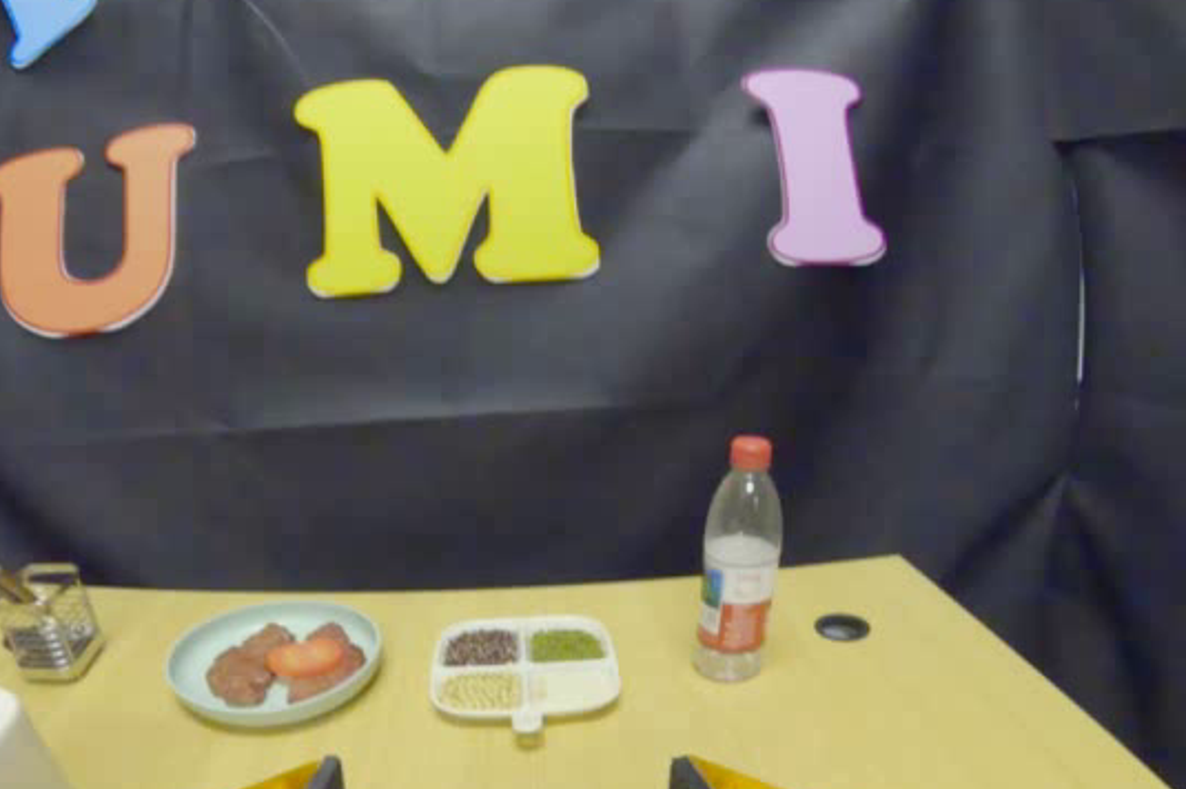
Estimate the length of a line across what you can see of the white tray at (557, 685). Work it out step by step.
Actual span ≈ 15.9 cm
Edge pixels: (428, 682), (618, 671)
Apparent span = √((618 − 428)² + (682 − 671)²) = 190 px
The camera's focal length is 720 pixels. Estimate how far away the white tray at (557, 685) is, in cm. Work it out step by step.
Depth = focal length × actual span / apparent span = 720 × 15.9 / 190 = 60.3 cm
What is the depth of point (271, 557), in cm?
88.7
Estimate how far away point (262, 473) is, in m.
0.863
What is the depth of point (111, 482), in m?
0.845
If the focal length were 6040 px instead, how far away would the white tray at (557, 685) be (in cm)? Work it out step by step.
Depth = focal length × actual span / apparent span = 6040 × 15.9 / 190 = 505.5 cm
